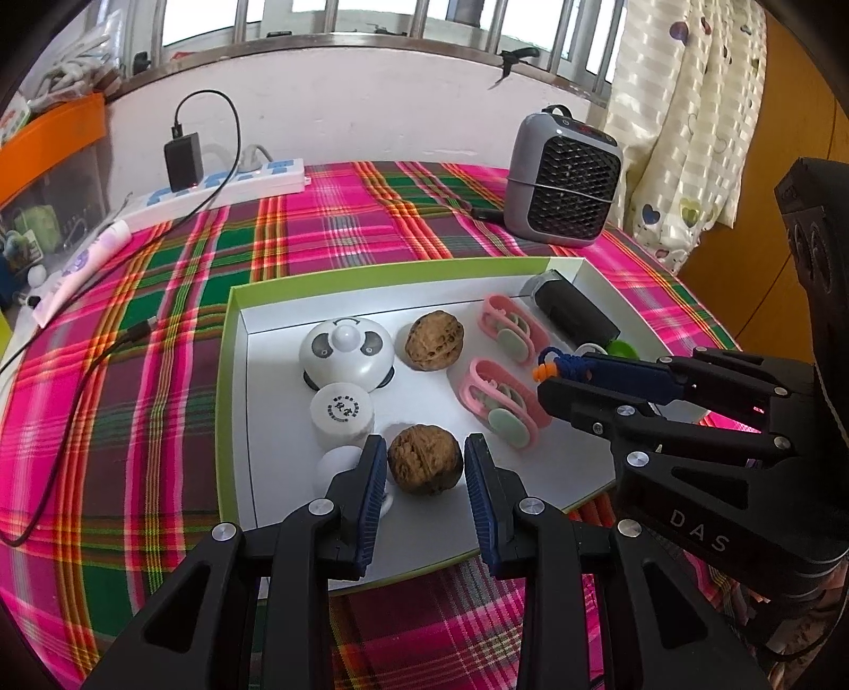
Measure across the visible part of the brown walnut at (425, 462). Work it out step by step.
True span ≈ 2.6 cm
Edges: (425, 425), (425, 495)
Apparent span = 495 − 425 = 70 px
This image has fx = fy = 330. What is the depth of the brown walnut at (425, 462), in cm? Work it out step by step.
Depth = focal length × true span / apparent span = 330 × 2.6 / 70 = 12.3 cm
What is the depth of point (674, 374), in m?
0.115
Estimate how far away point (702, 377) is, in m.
0.106
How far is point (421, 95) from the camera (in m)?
0.401
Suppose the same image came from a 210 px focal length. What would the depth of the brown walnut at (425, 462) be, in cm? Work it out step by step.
Depth = focal length × true span / apparent span = 210 × 2.6 / 70 = 7.8 cm
